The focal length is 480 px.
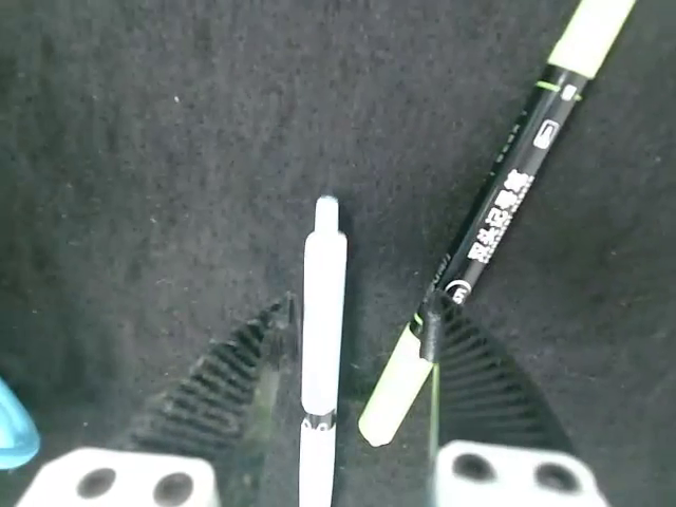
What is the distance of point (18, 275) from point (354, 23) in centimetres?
11.9

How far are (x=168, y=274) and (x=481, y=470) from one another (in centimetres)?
10.0

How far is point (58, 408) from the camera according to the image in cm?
16.1

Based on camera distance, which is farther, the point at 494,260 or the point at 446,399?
the point at 494,260

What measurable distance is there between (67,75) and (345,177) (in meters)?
0.07

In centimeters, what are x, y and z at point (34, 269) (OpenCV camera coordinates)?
(-8.8, 0.6, 14.1)

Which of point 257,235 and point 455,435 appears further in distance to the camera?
point 257,235

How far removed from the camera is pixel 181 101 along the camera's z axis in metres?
0.12

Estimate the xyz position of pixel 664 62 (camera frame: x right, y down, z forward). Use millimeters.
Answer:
(79, -44, 113)

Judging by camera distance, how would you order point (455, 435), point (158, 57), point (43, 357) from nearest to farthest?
point (455, 435)
point (158, 57)
point (43, 357)

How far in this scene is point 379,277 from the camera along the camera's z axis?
138 millimetres

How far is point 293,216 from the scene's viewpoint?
13.2cm

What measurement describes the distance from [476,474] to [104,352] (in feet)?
0.40

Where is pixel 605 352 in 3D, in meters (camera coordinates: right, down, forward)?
(0.082, 0.031, 0.145)

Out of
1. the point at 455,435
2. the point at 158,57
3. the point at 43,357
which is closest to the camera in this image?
the point at 455,435

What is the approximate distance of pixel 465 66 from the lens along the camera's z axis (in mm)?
115

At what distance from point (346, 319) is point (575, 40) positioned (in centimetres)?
9.2

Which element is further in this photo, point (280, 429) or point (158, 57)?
point (280, 429)

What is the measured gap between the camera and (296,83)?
0.12 metres

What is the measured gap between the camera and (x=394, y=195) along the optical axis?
0.421 ft

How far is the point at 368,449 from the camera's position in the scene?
0.16 m

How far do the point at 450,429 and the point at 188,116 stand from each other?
9.5cm

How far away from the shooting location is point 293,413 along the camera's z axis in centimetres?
15.8
